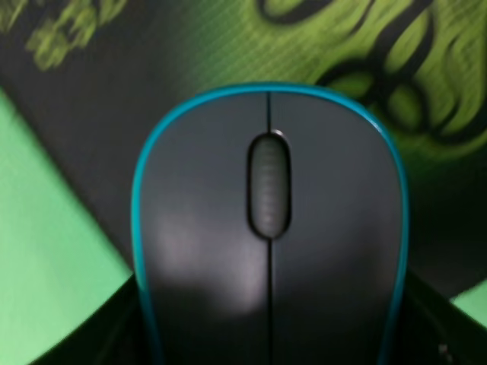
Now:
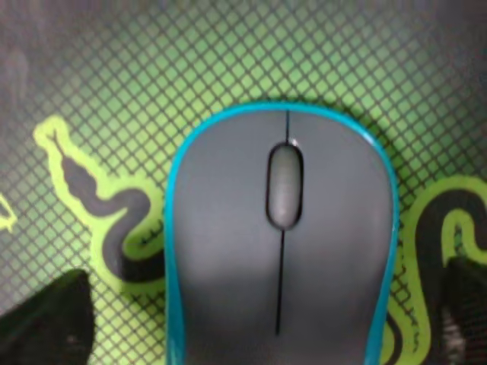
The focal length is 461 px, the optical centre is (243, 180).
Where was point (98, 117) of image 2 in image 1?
out of view
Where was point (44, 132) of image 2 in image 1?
out of view
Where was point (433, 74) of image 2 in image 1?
out of view
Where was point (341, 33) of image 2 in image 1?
out of view
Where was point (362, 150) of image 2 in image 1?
moved
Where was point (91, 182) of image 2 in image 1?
out of view
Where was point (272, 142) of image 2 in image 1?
moved
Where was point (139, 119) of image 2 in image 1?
out of view
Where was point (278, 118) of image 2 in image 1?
moved
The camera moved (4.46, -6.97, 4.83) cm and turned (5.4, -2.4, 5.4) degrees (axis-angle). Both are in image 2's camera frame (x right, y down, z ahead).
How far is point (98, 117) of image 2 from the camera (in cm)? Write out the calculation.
Same point in image 1: out of view, so can't triangulate
Depth ≈ 13.1 cm
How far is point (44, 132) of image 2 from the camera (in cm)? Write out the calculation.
Same point in image 1: out of view, so can't triangulate
Depth ≈ 13.2 cm
